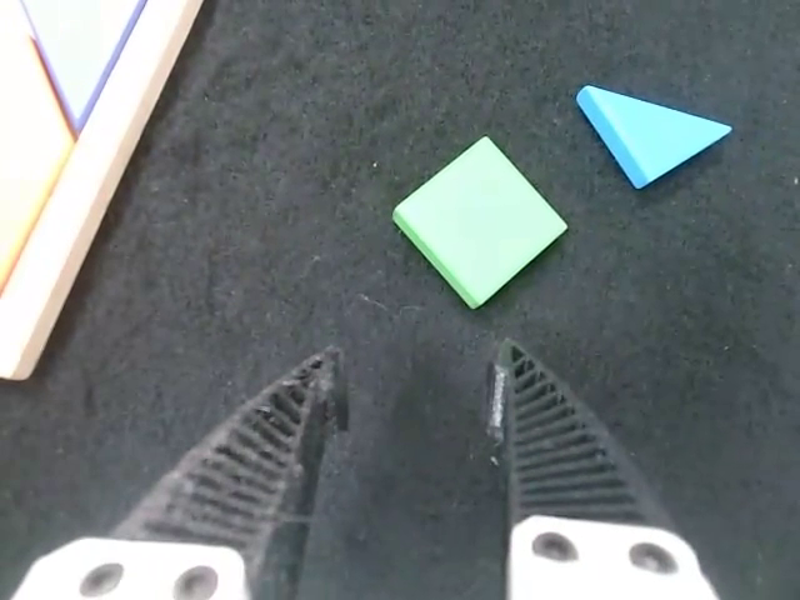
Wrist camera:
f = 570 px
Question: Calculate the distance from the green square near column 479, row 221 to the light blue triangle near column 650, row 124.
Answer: The Euclidean distance from the green square to the light blue triangle measures 62 mm.

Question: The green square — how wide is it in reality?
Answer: The breadth of the green square is about 36 mm.

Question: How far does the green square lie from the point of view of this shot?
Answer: Along the camera's viewing axis, the green square is 157 mm out.

